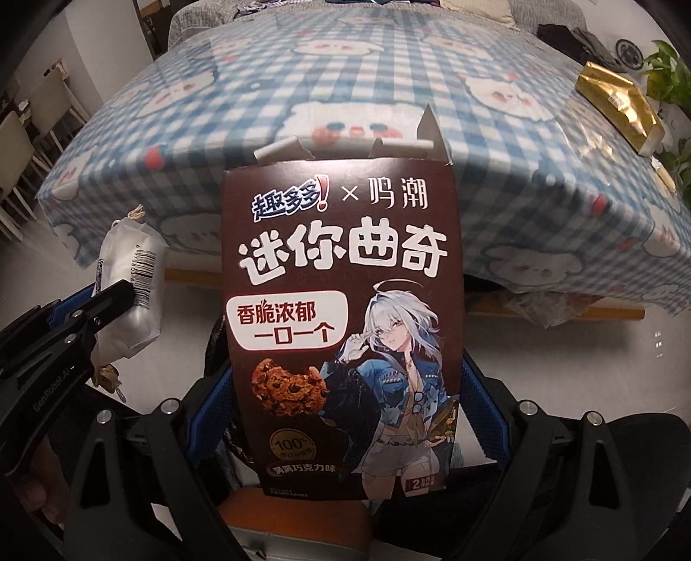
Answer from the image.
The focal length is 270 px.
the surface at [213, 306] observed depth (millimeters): 577
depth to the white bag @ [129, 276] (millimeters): 124
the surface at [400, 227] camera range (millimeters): 93
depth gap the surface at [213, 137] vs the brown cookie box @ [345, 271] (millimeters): 47
